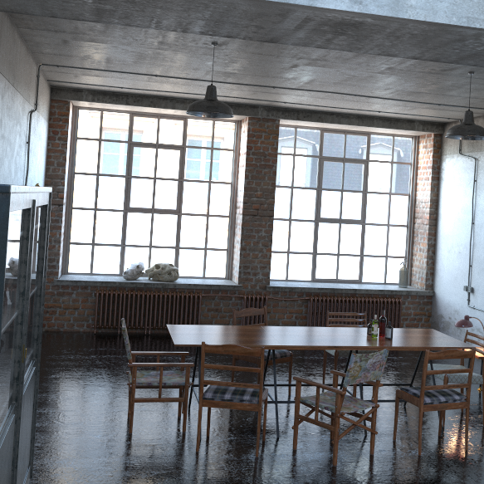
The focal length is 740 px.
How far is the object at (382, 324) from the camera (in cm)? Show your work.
Opposite edges: (383, 311), (381, 337)
Real size ≈ 28.1 cm
Size in pixels = √((383 − 381)² + (337 − 311)²) = 26 px
Distance from the camera = focal length × real size ÷ size in pixels = 740 × 28.1 ÷ 26 = 799.8 cm
